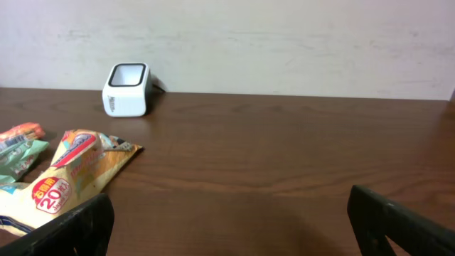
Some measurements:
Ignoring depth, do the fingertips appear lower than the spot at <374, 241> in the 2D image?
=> No.
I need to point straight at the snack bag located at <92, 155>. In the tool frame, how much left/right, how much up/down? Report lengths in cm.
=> Left 17.9 centimeters, down 9.1 centimeters.
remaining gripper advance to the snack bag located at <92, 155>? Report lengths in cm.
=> 19.1 centimeters.
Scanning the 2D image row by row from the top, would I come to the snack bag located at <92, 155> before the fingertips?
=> Yes.
